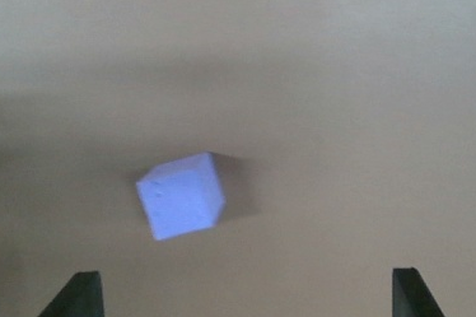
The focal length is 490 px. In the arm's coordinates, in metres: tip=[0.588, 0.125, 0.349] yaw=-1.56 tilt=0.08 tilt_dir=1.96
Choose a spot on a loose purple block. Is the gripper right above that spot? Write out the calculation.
Loose purple block: at (181, 196)
Going straight down, the gripper lands at: (293, 104)
Offset right in the image ~ -0.105 m
Offset up in the image ~ -0.078 m
Image right, in the arm's axes = (cos(yaw), sin(yaw)) = (cos(-1.56), sin(-1.56)) = (0.011, -1.000)
Image up, in the arm's axes = (-sin(yaw), cos(yaw)) = (1.000, 0.011)
Move = offset right * image right + offset up * image up = -0.105 * (0.011, -1.000) + (-0.078) * (1.000, 0.011) = (-0.079, 0.104) m
Target = tip + move = (0.588, 0.125) + (-0.079, 0.104) = (0.509, 0.229) m
Distance to move = sqrt((-0.079)**2 + 0.104**2) = 0.131 m
Lined up (within 0.02 m)? 0.131 >= 0.02, so no
